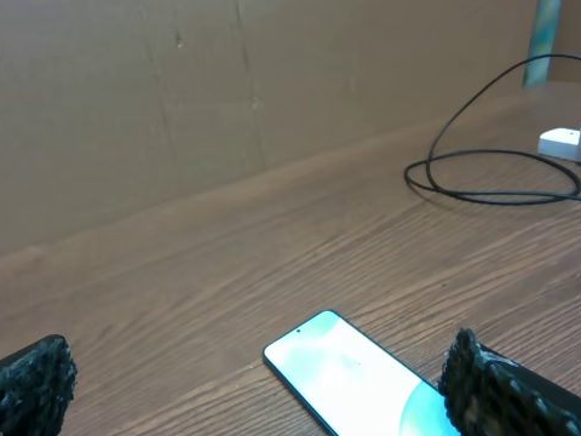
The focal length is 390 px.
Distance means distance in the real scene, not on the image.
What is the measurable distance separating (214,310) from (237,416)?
117mm

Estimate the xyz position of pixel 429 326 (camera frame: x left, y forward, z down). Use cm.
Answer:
(-11.3, 33.0, 8.9)

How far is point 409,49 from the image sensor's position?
2.425ft

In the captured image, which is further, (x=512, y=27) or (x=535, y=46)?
(x=535, y=46)

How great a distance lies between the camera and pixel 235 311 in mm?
369

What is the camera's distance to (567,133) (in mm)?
580

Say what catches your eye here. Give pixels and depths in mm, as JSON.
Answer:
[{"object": "brown cardboard wall", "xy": [120, 97], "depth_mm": 532}]

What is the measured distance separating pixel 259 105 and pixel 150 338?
0.42 meters

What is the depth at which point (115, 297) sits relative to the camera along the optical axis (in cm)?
41.1

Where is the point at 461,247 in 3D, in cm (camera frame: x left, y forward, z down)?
(-17.7, 41.9, 3.1)

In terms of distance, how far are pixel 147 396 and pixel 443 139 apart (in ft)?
2.01

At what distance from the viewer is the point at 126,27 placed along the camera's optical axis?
0.51m

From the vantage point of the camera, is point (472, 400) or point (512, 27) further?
point (512, 27)

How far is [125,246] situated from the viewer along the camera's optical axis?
50.5cm

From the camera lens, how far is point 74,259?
490mm

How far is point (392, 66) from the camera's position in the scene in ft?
2.41

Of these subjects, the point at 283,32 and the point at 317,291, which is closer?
the point at 317,291

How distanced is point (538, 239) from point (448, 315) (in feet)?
0.51
